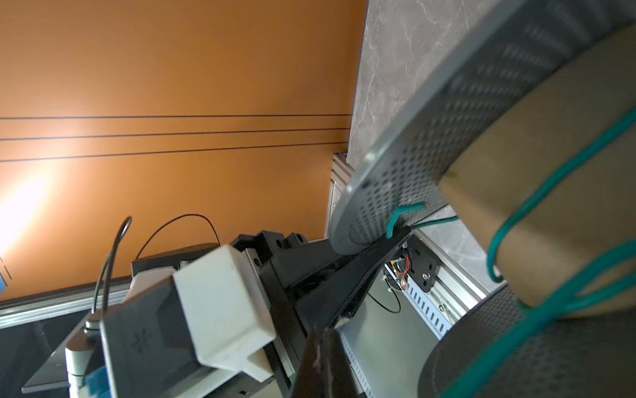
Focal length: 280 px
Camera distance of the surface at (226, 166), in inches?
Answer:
It's about 27 in away.
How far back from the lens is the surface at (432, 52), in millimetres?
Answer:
Somewhere near 424 mm.
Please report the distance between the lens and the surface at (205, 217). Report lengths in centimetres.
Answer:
I'd say 72 cm.
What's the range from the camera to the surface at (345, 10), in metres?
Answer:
That's 0.60 m.
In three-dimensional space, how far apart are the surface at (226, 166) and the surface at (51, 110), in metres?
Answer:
Looks like 0.32 m.
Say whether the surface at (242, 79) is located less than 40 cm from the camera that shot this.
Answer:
no
